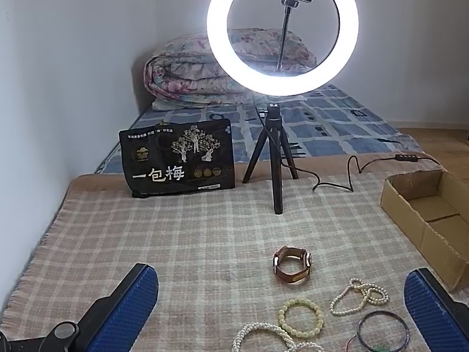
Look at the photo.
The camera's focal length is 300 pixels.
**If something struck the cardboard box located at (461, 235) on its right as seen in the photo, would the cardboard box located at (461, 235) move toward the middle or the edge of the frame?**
The middle.

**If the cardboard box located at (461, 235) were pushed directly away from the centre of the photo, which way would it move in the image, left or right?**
Right.

